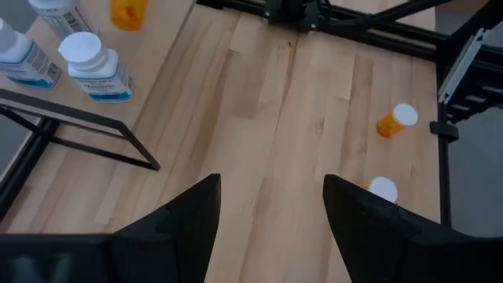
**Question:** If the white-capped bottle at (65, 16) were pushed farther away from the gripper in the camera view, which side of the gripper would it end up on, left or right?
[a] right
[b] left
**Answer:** b

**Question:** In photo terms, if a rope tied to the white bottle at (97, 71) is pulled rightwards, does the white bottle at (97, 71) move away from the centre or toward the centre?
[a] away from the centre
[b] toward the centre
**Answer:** b

